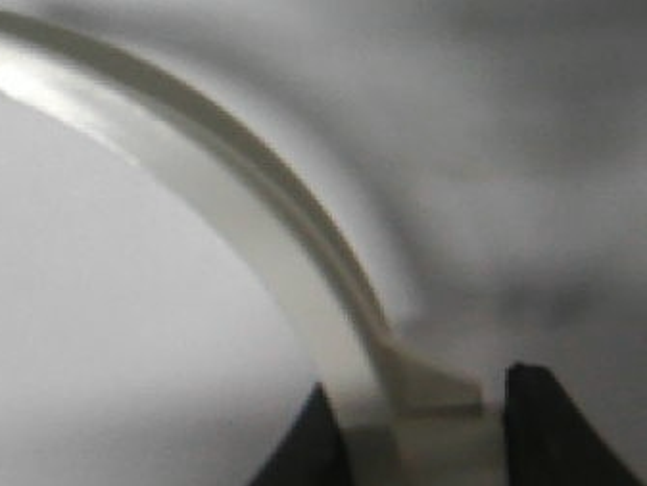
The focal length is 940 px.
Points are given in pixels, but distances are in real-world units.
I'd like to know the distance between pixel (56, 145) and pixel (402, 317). around 5.5 cm
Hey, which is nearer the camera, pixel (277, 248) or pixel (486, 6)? pixel (277, 248)
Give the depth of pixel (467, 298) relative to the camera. around 13.6 cm
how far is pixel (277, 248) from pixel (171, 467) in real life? around 6.3 cm
